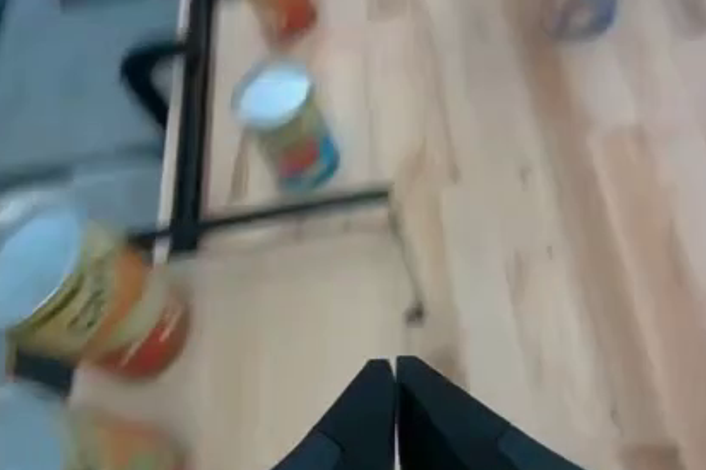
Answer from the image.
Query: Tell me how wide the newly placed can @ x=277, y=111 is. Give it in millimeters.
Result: It's about 58mm across.
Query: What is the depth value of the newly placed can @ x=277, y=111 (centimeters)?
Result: Around 43.9cm.
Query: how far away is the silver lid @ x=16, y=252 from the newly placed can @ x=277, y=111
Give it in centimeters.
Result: 25.3cm or so.
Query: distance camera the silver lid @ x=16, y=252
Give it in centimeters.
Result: I'd say 23.8cm.
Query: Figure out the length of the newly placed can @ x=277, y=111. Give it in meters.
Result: Maybe 0.111m.
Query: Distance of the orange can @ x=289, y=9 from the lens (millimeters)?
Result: Approximately 572mm.
